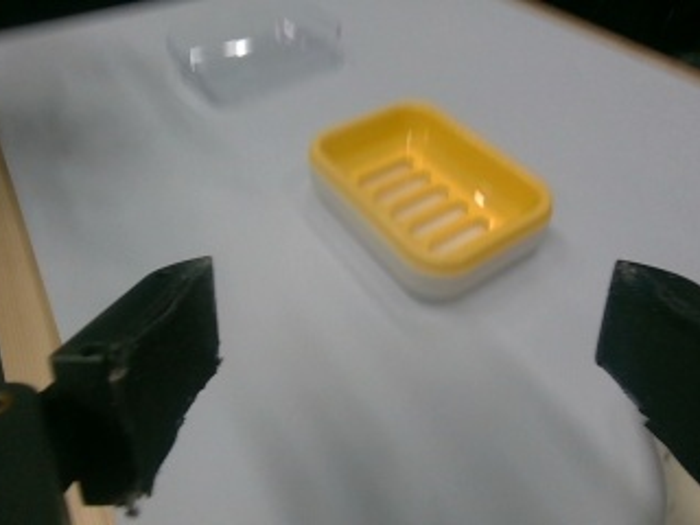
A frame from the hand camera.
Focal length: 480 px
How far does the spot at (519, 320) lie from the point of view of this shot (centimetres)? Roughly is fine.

I'd estimate 24cm.

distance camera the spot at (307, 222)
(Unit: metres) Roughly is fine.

That's 0.29m.

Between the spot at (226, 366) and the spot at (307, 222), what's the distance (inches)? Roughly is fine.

Around 4in, point to point.

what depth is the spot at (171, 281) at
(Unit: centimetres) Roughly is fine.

Looks like 8cm.

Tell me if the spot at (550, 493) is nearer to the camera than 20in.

Yes

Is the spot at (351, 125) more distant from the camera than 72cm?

No

